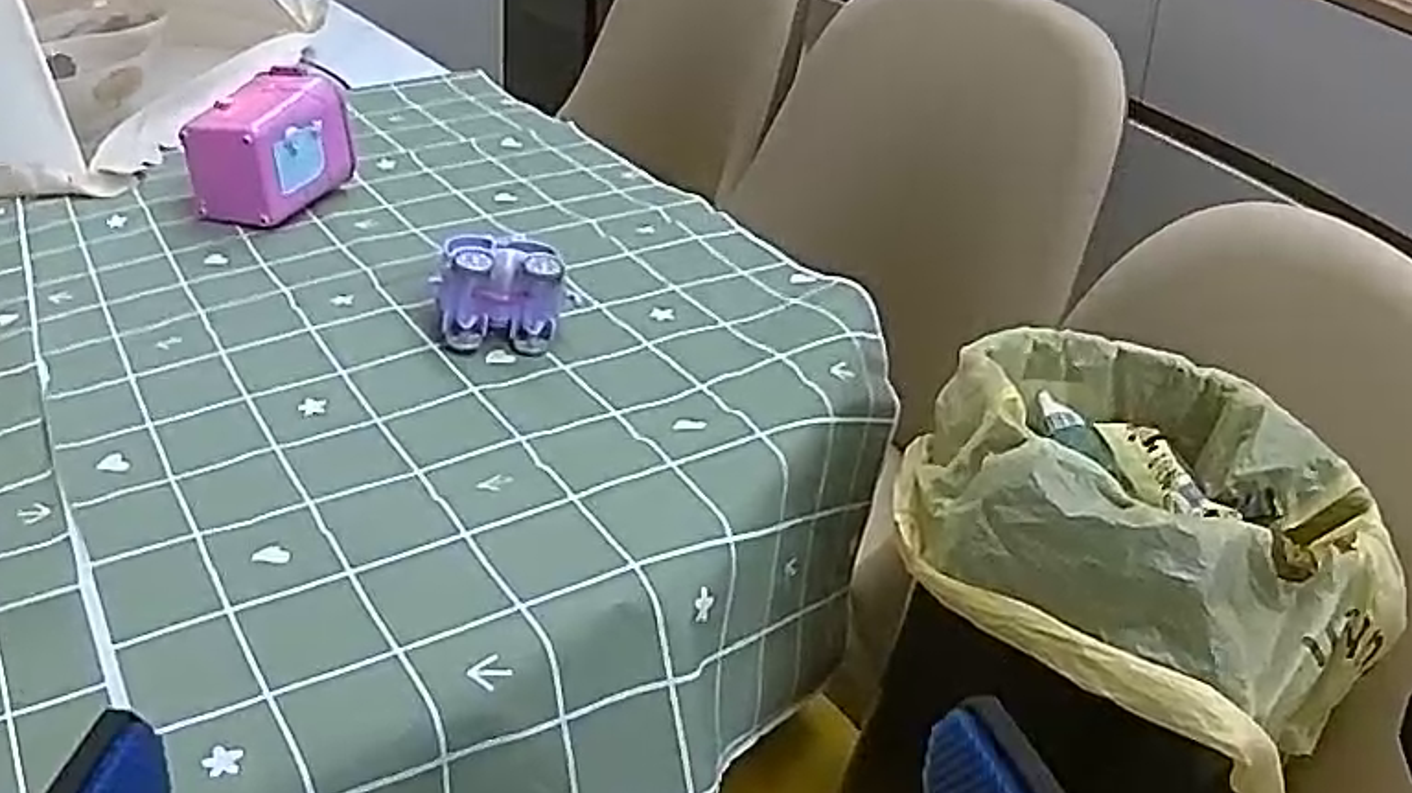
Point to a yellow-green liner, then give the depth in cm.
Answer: (1144, 552), 36 centimetres
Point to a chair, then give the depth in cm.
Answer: (1365, 332), 46 centimetres
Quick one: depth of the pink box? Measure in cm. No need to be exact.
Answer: 66 centimetres
